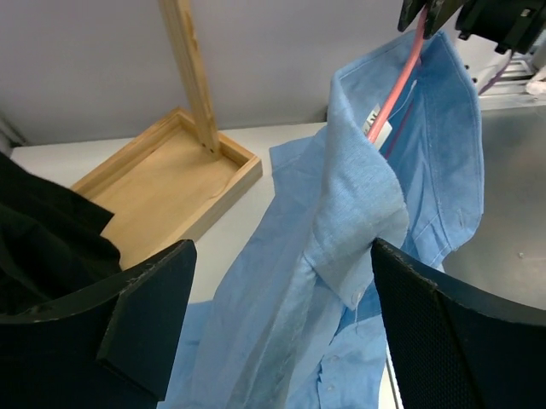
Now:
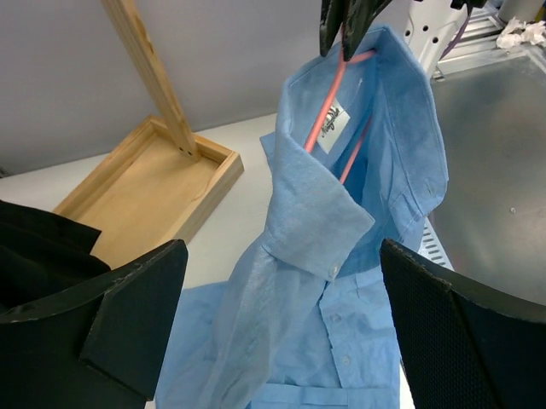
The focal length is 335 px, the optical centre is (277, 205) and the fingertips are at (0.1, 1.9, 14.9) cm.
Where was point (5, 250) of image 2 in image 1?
[39, 227]
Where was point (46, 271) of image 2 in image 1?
[69, 249]
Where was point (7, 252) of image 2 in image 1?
[40, 229]
